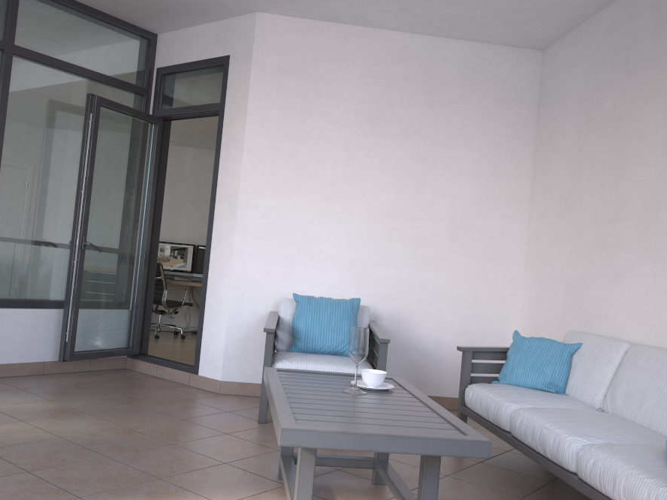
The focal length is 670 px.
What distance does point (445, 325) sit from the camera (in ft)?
17.1

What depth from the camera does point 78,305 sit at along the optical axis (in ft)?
16.2

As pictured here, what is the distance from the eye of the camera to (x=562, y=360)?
3.89m

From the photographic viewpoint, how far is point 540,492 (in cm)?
331

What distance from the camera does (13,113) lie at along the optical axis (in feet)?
15.8

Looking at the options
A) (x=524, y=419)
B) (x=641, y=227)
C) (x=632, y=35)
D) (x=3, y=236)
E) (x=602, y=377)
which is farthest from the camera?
(x=3, y=236)

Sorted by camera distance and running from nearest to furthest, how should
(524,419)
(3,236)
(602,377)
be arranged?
(524,419), (602,377), (3,236)

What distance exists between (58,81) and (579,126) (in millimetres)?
3870

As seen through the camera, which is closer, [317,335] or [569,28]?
[317,335]

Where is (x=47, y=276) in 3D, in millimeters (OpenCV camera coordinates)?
(-2203, 206, 5091)

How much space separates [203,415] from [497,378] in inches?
73.4

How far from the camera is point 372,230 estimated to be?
5.13 meters

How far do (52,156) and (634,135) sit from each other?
4.09 m

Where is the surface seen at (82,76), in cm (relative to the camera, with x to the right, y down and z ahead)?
(-199, -138, 523)

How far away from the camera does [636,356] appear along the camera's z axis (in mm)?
3398

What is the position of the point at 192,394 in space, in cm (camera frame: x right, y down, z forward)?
(-103, 105, 485)

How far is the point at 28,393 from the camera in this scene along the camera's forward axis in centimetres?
436

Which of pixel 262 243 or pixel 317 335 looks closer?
pixel 317 335

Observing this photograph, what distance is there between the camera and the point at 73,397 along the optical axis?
14.4 ft

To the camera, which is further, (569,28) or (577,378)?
(569,28)

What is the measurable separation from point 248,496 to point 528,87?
12.9 feet

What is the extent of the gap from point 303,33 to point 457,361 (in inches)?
110

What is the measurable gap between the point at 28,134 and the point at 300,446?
380cm
